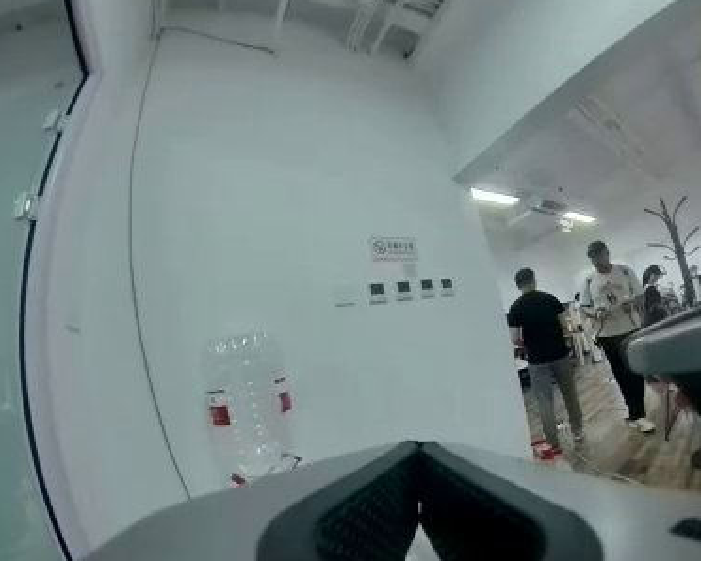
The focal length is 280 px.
The distance between the camera and the spot at pixel (x=323, y=326) comes out to 115 cm.
The segment joining the spot at pixel (x=430, y=430) and the bottle seen at (x=251, y=403) has a length of 82 cm.
The spot at pixel (x=460, y=96) appears at a camera distance of 165 cm.
The photo places the bottle seen at (x=251, y=403) at a depth of 76 cm.
Of the spot at pixel (x=368, y=377) and the spot at pixel (x=225, y=72), the one farther from the camera is the spot at pixel (x=225, y=72).
The range from the camera to the spot at pixel (x=513, y=443) is 126 cm.
